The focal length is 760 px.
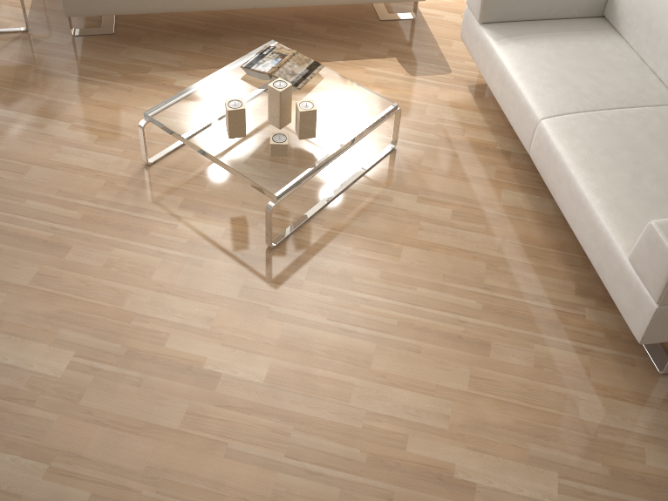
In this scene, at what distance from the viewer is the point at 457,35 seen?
3897 millimetres

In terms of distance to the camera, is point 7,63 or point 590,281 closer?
point 590,281

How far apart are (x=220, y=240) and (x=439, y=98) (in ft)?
4.30

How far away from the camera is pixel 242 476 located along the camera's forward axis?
7.48ft

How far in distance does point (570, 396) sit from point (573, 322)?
0.95 feet

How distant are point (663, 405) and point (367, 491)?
3.21ft

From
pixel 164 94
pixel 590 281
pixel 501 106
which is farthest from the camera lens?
pixel 164 94

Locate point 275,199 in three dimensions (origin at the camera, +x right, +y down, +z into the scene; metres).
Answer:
(-0.20, -0.18, 2.68)

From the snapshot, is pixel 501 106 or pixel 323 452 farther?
pixel 501 106

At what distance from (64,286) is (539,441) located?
161cm

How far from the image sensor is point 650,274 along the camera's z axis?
7.40 ft

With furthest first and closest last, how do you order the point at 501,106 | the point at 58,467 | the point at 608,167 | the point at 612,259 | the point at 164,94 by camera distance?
the point at 164,94 → the point at 501,106 → the point at 608,167 → the point at 612,259 → the point at 58,467

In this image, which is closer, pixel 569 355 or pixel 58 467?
pixel 58 467

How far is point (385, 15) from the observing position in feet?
13.1

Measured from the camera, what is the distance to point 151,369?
249 cm

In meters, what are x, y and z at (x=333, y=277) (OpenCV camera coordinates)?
(0.00, 0.09, 2.76)

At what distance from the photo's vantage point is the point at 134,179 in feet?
10.00

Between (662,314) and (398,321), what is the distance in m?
0.84

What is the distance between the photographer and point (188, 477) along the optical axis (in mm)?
2268

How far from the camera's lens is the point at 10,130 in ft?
10.5

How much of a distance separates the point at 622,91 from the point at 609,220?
2.45 ft

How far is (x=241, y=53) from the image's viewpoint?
145 inches

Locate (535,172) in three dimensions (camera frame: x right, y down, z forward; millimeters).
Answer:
(849, -327, 3193)
